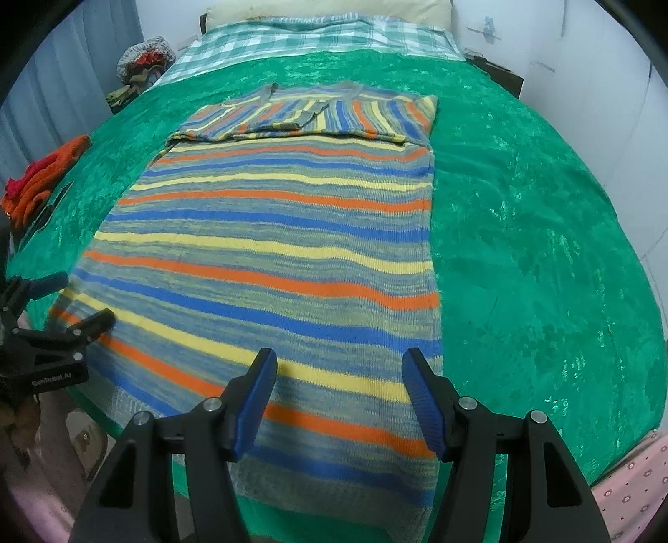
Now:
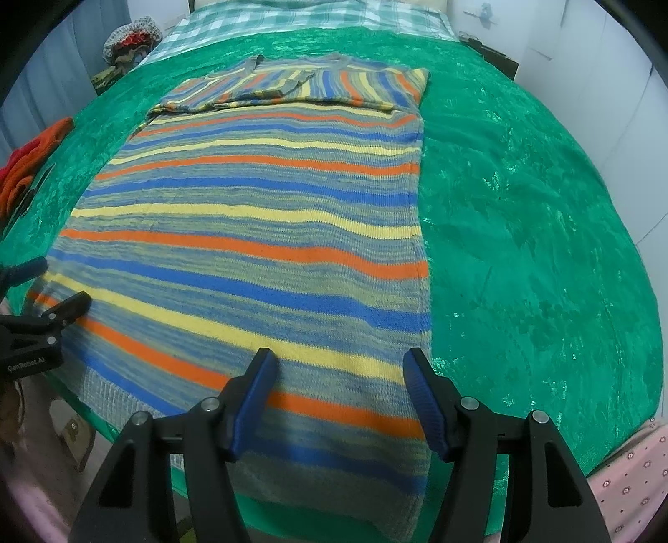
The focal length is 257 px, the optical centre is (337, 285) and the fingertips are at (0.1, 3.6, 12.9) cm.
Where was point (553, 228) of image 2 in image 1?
[557, 253]
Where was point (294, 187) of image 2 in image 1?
[315, 224]
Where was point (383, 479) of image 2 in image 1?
[396, 492]
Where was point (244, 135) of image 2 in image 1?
[265, 170]
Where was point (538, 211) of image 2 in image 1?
[543, 237]
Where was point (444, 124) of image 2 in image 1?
[453, 153]
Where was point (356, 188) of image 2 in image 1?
[373, 225]
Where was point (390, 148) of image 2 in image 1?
[403, 183]
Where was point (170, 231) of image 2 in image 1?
[198, 262]
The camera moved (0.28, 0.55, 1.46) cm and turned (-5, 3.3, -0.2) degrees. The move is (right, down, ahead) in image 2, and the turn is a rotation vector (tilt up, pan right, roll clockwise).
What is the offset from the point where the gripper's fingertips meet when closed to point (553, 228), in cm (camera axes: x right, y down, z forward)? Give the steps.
Same point in image 1: (557, 253)
Lens distortion: too large to triangulate
Depth ~ 14.4 cm
Right of the camera ~ 17.0 cm
Down from the camera ~ -4.5 cm
Offset = (right, down, depth) - fingertips = (17.0, -4.5, 14.4) - (0.1, 3.6, 12.9) = (16.9, -8.1, 1.5) cm
Between the fingers? no
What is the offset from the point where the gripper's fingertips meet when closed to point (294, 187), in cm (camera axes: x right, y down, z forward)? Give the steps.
Same point in image 1: (315, 224)
Lens distortion: too large to triangulate
Depth ~ 16.3 cm
Right of the camera ~ -2.9 cm
Down from the camera ~ -6.6 cm
Offset = (right, down, depth) - fingertips = (-2.9, -6.6, 16.3) - (0.1, 3.6, 12.9) = (-3.0, -10.2, 3.4) cm
Between the fingers? no
